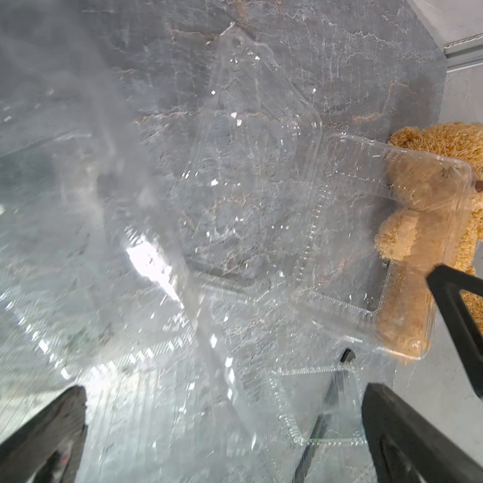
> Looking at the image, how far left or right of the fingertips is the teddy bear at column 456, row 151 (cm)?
right 28.5
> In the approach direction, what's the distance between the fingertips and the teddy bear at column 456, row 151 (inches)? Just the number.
11.9
